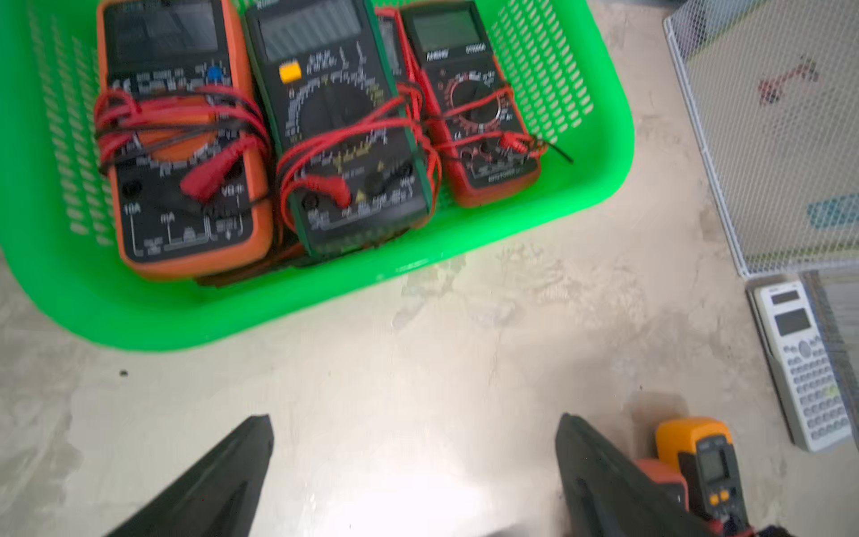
If a fog effect that thickens with distance were added to this image, which of the orange multimeter near column 180, row 120 or the yellow multimeter near column 693, row 441 would stay more clearly visible?
=> The orange multimeter.
Suppose one were moved onto the camera's line of sight to the other, both keeping their distances. Which of the orange multimeter near column 180, row 120 or the yellow multimeter near column 693, row 441 would be blocked?
=> The yellow multimeter.
Trimming the image from the bottom edge upward, which of the orange multimeter near column 180, row 120 or the yellow multimeter near column 693, row 441 stays visible longer?
=> The orange multimeter.
If I'm looking into the lens and want the orange multimeter near column 180, row 120 moved next to the yellow multimeter near column 693, row 441, do I move it to my left or right?
=> Left.
Should a rope on the orange multimeter near column 180, row 120 be pulled leftwards to centre it in the frame?
=> No.
